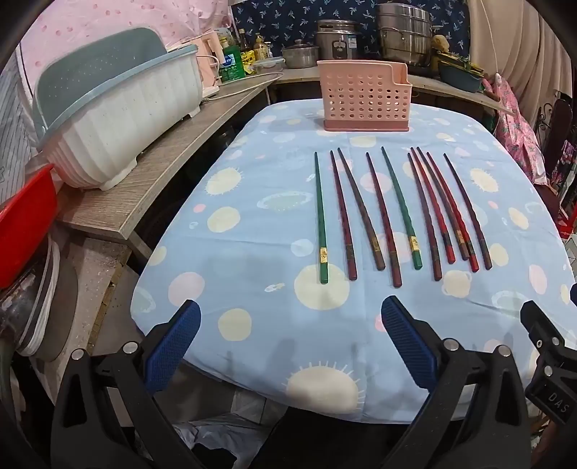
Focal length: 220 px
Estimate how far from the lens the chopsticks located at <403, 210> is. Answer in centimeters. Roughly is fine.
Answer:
approx. 25 cm
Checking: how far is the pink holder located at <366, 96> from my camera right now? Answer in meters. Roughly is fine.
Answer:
approx. 0.34 m
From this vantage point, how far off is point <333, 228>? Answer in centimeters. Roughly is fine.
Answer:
approx. 25 cm
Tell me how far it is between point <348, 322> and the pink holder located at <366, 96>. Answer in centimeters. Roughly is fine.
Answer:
approx. 39 cm
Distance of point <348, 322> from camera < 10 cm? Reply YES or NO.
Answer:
NO
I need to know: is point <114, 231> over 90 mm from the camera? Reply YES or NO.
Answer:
YES
